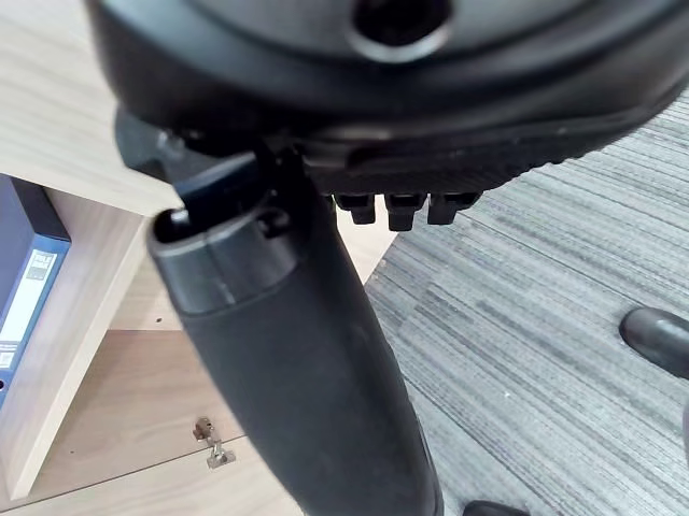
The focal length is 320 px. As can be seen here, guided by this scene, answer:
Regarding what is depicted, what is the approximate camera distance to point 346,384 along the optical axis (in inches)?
2.38

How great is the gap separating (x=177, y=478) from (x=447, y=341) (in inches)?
20.41

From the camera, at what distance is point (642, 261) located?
1.624ft

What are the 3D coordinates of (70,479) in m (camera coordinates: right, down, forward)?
(-0.394, 0.298, 0.438)

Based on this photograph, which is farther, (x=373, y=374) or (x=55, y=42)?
(x=55, y=42)

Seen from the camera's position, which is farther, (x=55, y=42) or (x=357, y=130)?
(x=55, y=42)

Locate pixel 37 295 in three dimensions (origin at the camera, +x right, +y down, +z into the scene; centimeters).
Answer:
(-39.2, 3.7, 39.3)

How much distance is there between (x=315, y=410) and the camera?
0.198 feet

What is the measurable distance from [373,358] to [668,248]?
24.58 inches

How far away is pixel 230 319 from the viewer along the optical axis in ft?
0.17

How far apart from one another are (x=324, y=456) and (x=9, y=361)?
0.57 metres

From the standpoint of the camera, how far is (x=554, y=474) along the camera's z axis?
501mm

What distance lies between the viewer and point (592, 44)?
1.51 inches

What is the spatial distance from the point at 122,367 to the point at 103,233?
385 mm

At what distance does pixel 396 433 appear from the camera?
71 mm

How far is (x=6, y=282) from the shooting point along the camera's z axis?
377 mm

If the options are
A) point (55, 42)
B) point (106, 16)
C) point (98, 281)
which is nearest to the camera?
point (106, 16)

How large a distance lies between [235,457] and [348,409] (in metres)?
0.70

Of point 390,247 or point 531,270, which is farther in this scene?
point 390,247

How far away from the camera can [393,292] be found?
0.68 m

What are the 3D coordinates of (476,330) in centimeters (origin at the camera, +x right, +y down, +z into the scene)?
(22.1, 12.0, 59.0)

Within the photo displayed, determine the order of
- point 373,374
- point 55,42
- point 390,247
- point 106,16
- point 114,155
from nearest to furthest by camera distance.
1. point 106,16
2. point 373,374
3. point 55,42
4. point 114,155
5. point 390,247

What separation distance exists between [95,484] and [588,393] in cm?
73.9
